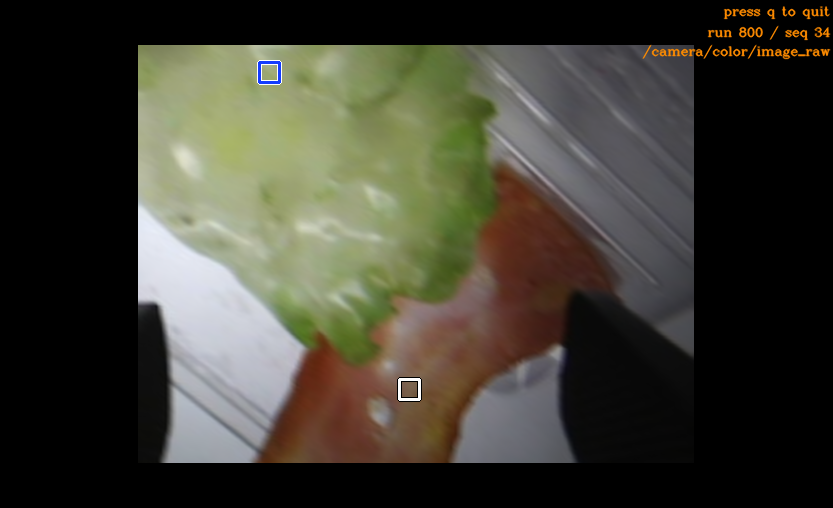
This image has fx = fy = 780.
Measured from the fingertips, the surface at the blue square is 0.048 m away.
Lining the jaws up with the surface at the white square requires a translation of 0.012 m right and 0.044 m down.
